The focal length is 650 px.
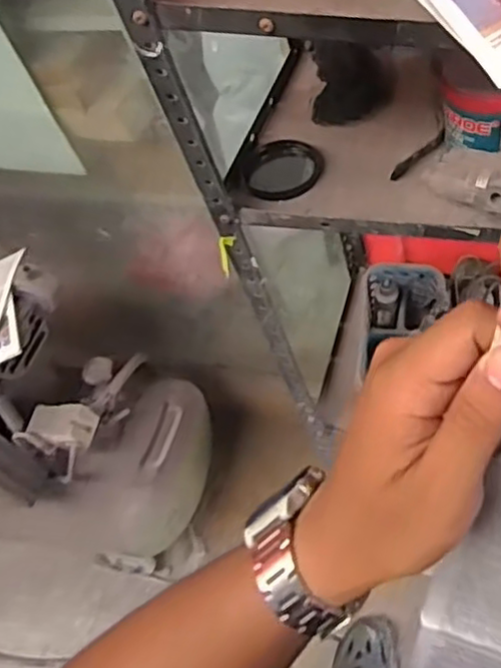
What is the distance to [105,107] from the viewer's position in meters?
1.159

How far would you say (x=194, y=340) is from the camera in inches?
68.66

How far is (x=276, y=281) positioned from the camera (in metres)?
1.362

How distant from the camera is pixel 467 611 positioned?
40.4 centimetres

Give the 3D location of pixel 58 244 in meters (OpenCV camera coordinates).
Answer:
(-0.417, -0.221, 1.592)

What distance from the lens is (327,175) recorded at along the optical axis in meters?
0.668

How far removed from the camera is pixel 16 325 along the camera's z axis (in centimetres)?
125.7

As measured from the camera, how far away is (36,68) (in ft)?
3.643

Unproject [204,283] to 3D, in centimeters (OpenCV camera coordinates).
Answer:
(-9.1, -12.5, 152.0)

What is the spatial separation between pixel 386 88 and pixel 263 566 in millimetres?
565

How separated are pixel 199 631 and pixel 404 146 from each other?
1.623 feet

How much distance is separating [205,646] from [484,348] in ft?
0.660

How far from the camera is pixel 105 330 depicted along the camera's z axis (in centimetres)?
164.1

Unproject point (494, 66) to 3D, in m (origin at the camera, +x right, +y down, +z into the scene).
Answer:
(0.146, -0.161, 0.353)

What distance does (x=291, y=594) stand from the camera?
0.318 m
